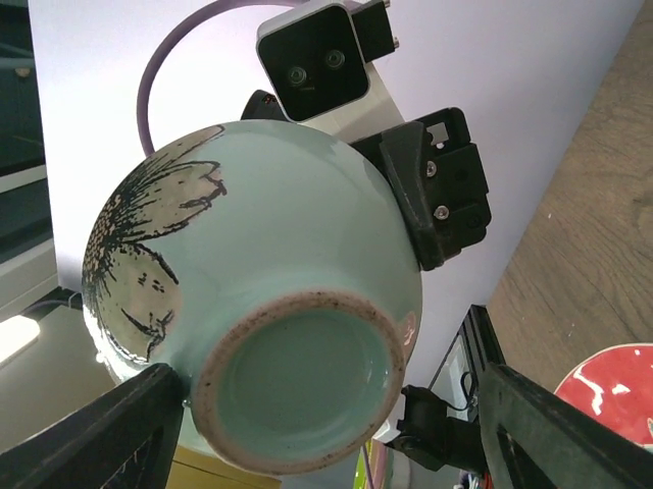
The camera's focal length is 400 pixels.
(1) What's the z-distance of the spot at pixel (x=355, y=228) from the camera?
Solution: 4.3 inches.
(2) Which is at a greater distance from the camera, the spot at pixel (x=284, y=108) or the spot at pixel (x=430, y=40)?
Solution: The spot at pixel (x=430, y=40).
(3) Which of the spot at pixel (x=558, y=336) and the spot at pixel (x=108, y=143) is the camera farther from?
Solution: The spot at pixel (x=108, y=143).
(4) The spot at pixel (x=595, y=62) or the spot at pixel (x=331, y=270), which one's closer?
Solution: The spot at pixel (x=331, y=270).
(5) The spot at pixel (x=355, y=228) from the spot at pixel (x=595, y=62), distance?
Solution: 26.6 inches.
